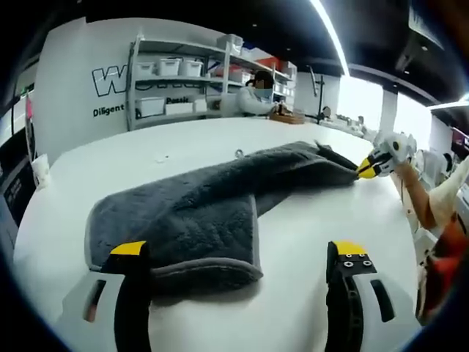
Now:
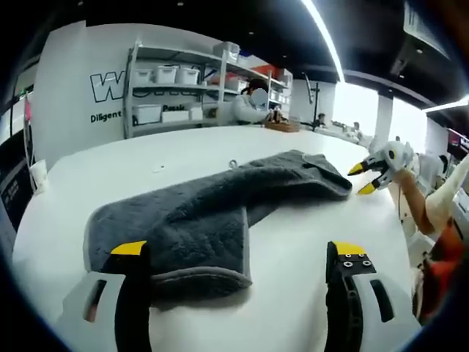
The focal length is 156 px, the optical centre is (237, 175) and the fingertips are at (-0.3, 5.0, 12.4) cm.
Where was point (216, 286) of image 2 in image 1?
[225, 278]
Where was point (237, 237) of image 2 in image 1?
[246, 227]
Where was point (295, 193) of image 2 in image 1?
[303, 182]
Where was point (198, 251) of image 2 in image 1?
[205, 241]
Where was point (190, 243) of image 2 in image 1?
[197, 233]
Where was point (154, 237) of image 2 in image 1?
[158, 227]
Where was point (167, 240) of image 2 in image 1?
[172, 231]
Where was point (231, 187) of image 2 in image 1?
[239, 173]
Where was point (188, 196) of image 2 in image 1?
[194, 185]
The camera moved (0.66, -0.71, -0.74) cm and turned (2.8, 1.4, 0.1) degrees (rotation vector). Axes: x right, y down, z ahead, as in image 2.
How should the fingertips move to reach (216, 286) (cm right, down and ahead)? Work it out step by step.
Same point in image 1: (225, 278)
Lens distortion: too large to triangulate
Depth ≈ 11.1 cm
Right of the camera ≈ -1.9 cm
Down from the camera ≈ 9.7 cm
From the fingertips = (right, down, depth) - fingertips = (-1.9, 9.7, 11.1) - (-0.3, 5.0, 12.4) = (-1.6, 4.7, -1.3) cm
If I closed now, would that point be between the fingertips? no
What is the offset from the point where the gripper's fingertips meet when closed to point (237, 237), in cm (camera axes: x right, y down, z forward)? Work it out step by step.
Same point in image 1: (246, 227)
Lens distortion: small
With the camera's turn undone = (246, 227) rotated by (-2.8, -1.4, -0.1) degrees = (242, 236)
Shift in x = 242 - 237 = 5 px, too small to triangulate
Depth ≈ 18.2 cm
Right of the camera ≈ 0.0 cm
Down from the camera ≈ 7.7 cm
From the fingertips = (right, down, depth) - fingertips = (0.0, 7.7, 18.2) - (-0.3, 5.0, 12.4) = (0.3, 2.7, 5.8) cm
If I closed now, would that point be between the fingertips? no
